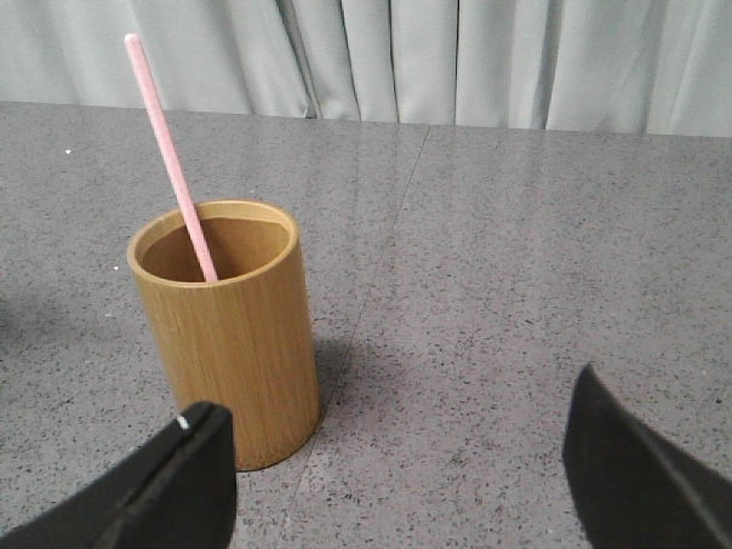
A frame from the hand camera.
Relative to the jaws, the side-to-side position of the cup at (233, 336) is 7.5 cm left.
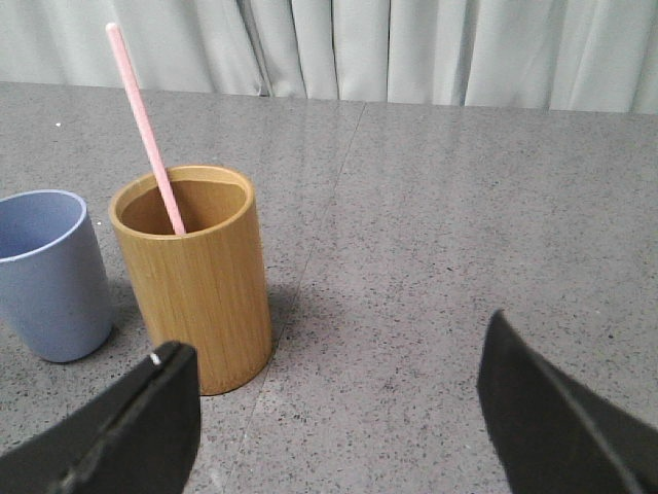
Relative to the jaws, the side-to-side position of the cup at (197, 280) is 7.5 cm left.
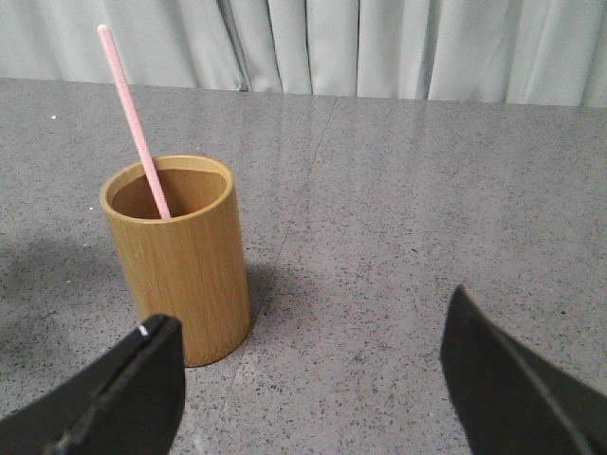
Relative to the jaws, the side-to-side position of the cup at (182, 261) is 7.5 cm left.
